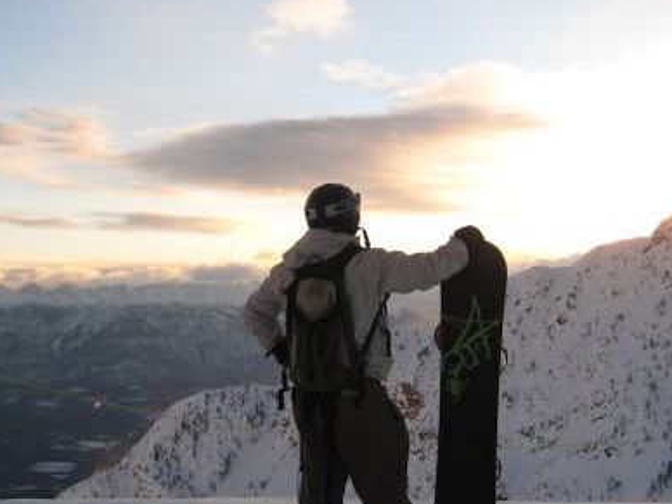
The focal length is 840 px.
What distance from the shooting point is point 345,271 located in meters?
4.68

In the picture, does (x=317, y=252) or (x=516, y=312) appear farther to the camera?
(x=516, y=312)

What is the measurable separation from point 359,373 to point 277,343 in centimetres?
67

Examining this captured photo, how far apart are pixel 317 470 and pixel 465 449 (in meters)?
0.85

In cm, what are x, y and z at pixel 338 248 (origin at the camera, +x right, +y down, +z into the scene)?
(2, -2, 473)

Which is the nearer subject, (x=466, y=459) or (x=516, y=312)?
(x=466, y=459)

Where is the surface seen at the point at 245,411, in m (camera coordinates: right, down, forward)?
(-4.54, 7.99, 41.99)

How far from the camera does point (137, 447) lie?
4413cm

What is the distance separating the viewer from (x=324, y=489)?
4645 millimetres

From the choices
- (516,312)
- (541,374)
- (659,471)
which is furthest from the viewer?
(516,312)

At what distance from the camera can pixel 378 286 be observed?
4.66 metres

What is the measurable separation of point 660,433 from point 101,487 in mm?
30065

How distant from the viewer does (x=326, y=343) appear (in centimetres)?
458

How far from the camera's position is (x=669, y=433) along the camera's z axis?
66.5 feet

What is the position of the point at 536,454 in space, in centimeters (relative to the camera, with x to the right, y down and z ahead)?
(554, 562, 2317)

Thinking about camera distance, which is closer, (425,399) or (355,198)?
(355,198)

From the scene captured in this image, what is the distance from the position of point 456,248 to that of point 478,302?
0.42m

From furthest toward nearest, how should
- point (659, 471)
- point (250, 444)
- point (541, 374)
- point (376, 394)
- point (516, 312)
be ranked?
point (250, 444) → point (516, 312) → point (541, 374) → point (659, 471) → point (376, 394)

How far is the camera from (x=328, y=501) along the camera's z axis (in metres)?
4.62

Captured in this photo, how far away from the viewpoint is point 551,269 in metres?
34.3

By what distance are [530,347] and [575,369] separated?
3011 millimetres

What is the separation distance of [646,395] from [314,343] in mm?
20195

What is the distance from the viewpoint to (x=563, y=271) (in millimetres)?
33443
